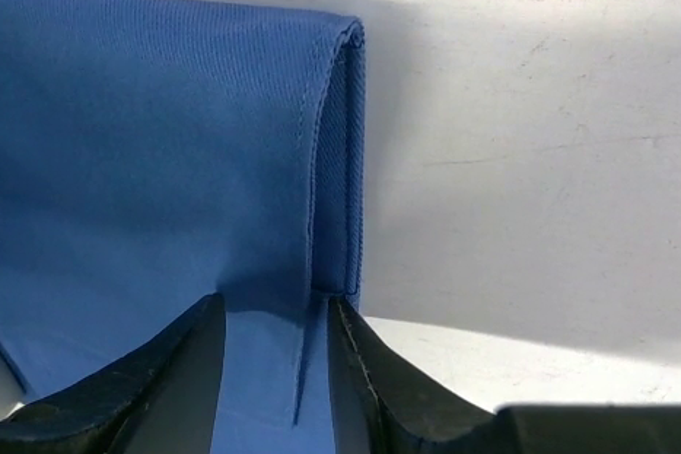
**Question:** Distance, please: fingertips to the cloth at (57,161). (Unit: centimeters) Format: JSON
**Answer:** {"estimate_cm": 6.5}

